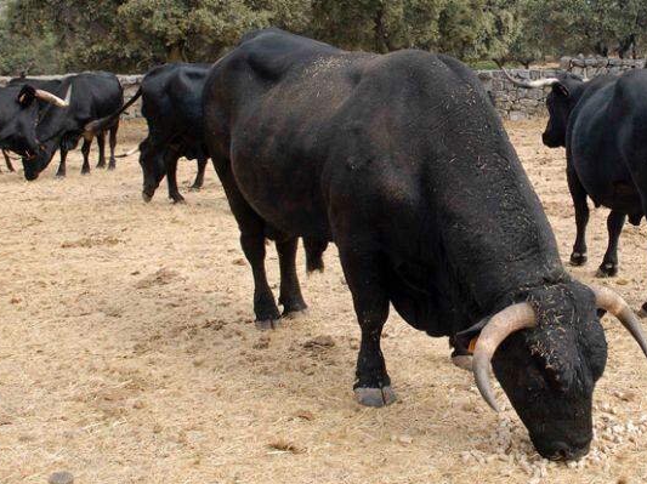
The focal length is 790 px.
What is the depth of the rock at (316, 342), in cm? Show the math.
Opposite edges: (302, 343), (335, 343)
Real size ~ 22.7 cm
Apparent size = 335 - 302 = 33 px
Depth = focal length * real size / apparent size = 790 * 22.7 / 33 = 543.4 cm
